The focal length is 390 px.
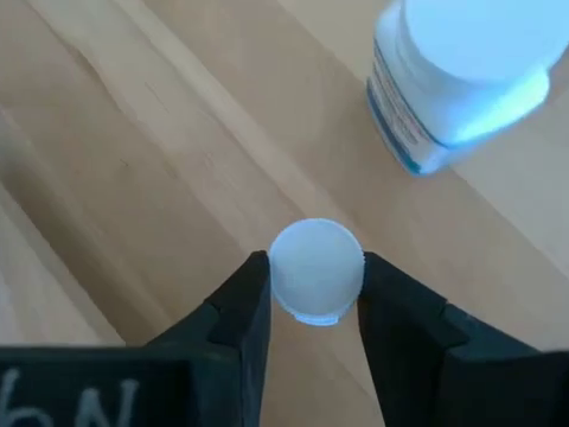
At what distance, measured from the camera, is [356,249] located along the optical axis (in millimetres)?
100

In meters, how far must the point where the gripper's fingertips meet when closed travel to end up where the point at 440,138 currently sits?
0.059

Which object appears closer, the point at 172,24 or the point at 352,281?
the point at 352,281

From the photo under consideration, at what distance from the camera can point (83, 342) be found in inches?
5.55

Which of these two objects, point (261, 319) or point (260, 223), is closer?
point (261, 319)

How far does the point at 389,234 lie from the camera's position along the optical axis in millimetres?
172

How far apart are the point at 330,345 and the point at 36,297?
12.3 centimetres

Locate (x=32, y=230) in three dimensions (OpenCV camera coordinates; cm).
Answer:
(-10.6, 0.7, 15.7)

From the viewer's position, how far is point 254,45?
0.622 ft

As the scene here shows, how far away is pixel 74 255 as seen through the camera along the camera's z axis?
0.638ft

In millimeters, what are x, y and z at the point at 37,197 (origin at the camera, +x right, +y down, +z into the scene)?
(-133, -9, 201)

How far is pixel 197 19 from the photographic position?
196mm

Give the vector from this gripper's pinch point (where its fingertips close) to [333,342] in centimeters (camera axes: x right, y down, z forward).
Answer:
(1.4, 3.9, 6.2)

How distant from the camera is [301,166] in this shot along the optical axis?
0.181 m

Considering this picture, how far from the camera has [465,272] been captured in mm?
165

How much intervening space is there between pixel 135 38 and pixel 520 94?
0.183m

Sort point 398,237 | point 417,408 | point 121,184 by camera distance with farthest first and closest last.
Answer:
point 121,184, point 398,237, point 417,408

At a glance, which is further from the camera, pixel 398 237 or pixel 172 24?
pixel 172 24

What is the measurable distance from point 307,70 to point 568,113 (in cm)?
11.5

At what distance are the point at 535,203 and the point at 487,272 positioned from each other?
3.5 centimetres

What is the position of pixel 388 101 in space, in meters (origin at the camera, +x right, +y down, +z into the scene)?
(0.037, -0.041, 0.139)

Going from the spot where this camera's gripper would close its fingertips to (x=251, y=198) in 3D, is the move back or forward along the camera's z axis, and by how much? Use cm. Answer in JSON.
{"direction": "forward", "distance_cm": 7.3}

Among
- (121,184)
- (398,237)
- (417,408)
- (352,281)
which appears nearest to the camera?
(417,408)

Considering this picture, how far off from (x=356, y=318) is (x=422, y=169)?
71mm

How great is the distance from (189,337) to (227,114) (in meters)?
0.144

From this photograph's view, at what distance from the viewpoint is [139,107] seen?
0.196m

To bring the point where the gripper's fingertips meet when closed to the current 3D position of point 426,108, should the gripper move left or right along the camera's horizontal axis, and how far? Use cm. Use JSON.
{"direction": "right", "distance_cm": 3.4}
